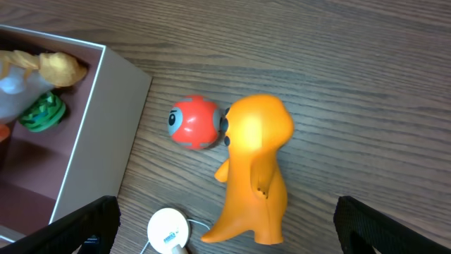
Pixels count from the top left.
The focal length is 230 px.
In a horizontally flipped copy of this photo, which side of the red ball would the green ribbed toy be on: left or right?
Answer:
right
If a scanner read the photo column by column starting from the left, which would it reach first: the green ribbed toy or the painted eye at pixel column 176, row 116?
Answer:
the green ribbed toy
